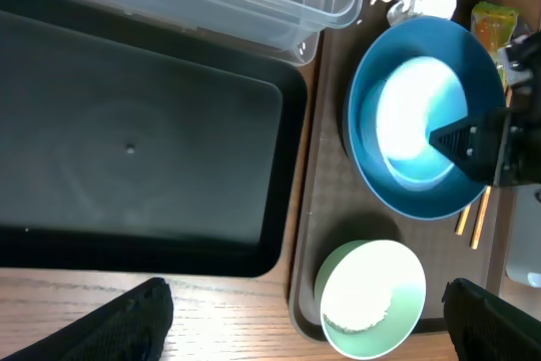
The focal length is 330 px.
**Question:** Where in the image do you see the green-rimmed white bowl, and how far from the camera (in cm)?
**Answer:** (385,275), 35.3 cm

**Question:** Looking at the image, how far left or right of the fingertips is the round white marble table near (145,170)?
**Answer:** not in frame

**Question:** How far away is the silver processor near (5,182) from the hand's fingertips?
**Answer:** silver processor not found

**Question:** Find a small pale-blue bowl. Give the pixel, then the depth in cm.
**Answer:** (410,110), 35.6 cm

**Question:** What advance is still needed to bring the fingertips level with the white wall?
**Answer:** not in the image

